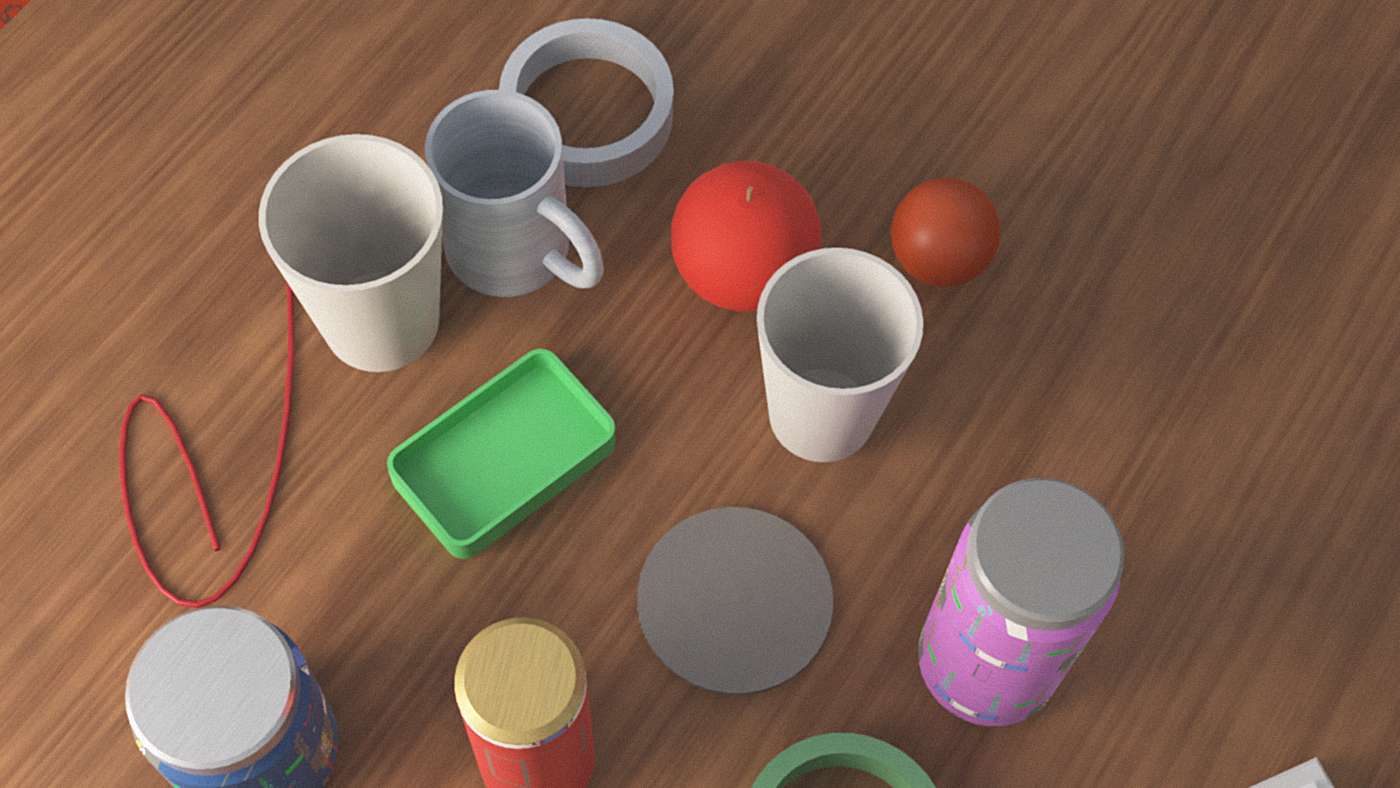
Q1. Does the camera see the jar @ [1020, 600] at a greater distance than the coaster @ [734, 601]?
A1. no

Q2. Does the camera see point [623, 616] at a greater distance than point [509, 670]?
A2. yes

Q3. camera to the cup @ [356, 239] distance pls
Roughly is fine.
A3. 37 inches

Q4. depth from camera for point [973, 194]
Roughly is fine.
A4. 37 inches

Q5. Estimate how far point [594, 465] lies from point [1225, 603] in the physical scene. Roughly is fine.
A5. 13 inches

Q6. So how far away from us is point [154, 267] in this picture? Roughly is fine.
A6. 38 inches

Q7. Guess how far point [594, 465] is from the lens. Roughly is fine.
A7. 37 inches

